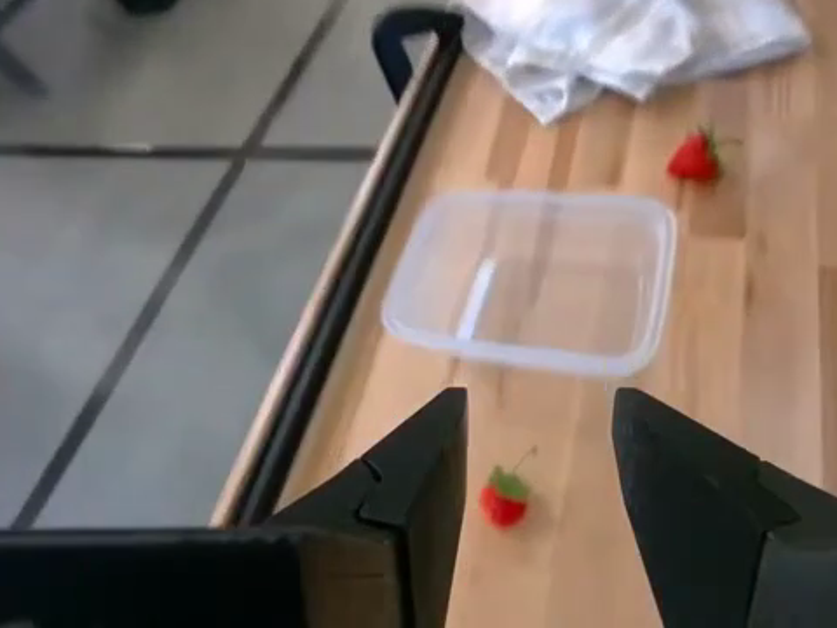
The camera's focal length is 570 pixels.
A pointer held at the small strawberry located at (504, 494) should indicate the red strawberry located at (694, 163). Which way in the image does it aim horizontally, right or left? Right
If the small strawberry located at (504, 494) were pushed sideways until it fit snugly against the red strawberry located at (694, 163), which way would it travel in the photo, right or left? Right
